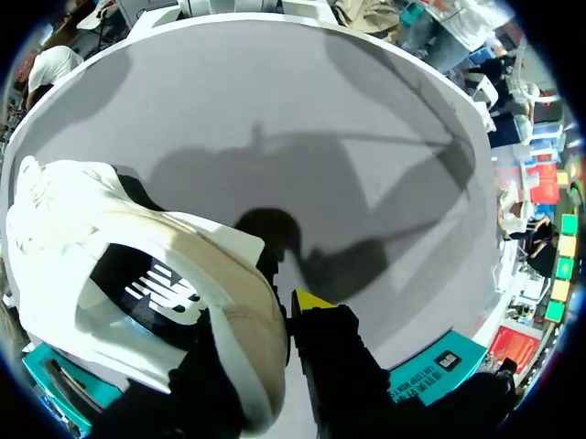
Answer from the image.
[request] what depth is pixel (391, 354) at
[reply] roughly 24.5cm
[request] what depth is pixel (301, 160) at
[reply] roughly 19.7cm
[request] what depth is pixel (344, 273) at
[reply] roughly 21.2cm
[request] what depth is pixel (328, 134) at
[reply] roughly 20.2cm
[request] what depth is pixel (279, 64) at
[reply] roughly 18.6cm
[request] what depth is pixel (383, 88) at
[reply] roughly 21.8cm
